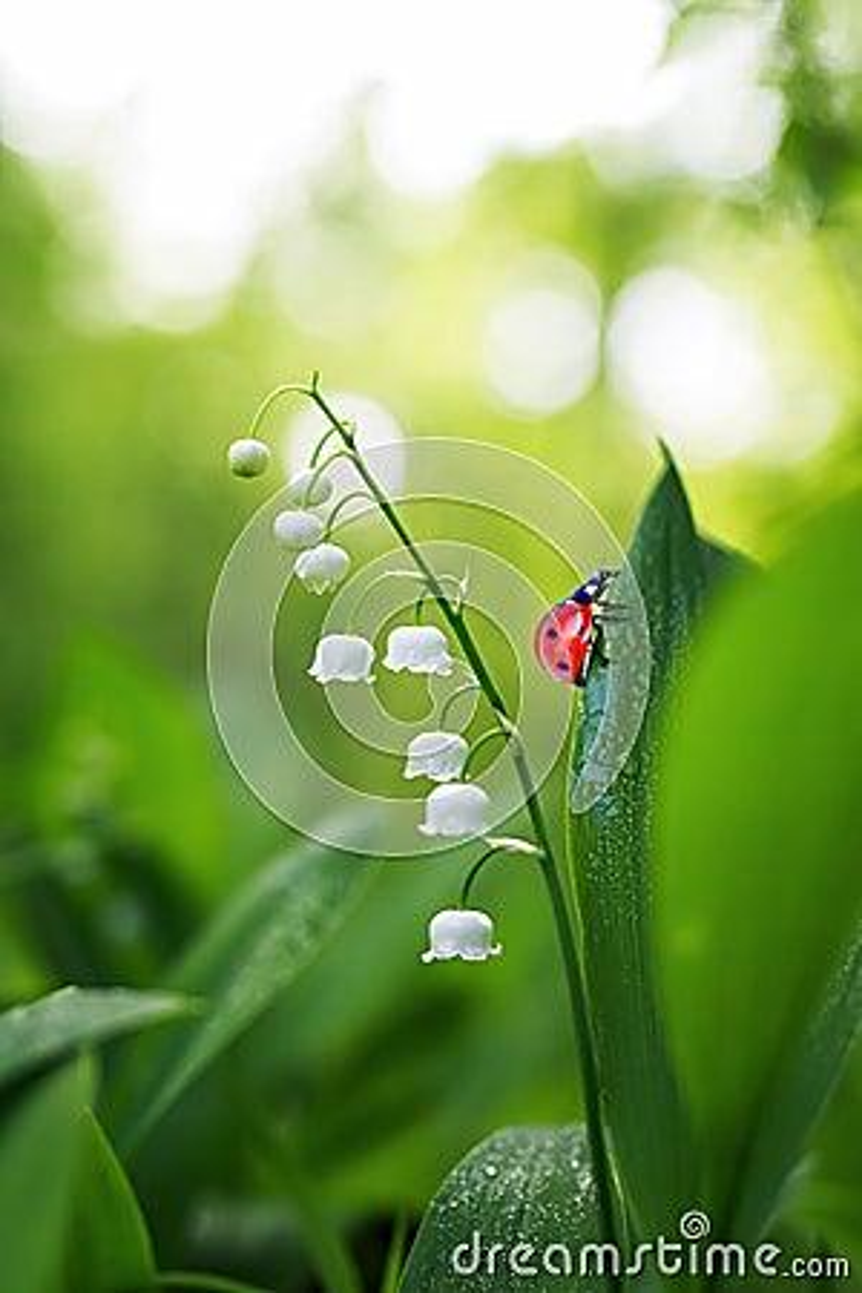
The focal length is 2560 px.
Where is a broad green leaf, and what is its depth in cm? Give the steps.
Location: (624, 872)
Edge pixels: (642, 1228), (670, 464)
Apparent span = sqrt((670 - 642)**2 + (1228 - 464)**2) = 765 px
Physical span ~ 6.5 cm
Distance = focal length * physical span / apparent span = 2560 * 6.5 / 765 = 21.8 cm
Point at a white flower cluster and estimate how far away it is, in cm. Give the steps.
Location: (400, 656)
Edge pixels: (251, 438), (498, 955)
Apparent span = sqrt((498 - 251)**2 + (955 - 438)**2) = 573 px
Physical span ~ 4.5 cm
Distance = focal length * physical span / apparent span = 2560 * 4.5 / 573 = 20.1 cm
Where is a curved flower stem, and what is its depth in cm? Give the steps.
Location: (538, 831)
Edge pixels: (314, 374), (616, 1228)
Apparent span = sqrt((616 - 314)**2 + (1228 - 374)**2) = 906 px
Physical span ~ 7.1 cm
Distance = focal length * physical span / apparent span = 2560 * 7.1 / 906 = 20.1 cm
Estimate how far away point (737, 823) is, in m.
0.199
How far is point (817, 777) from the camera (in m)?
0.196
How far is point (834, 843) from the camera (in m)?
0.198
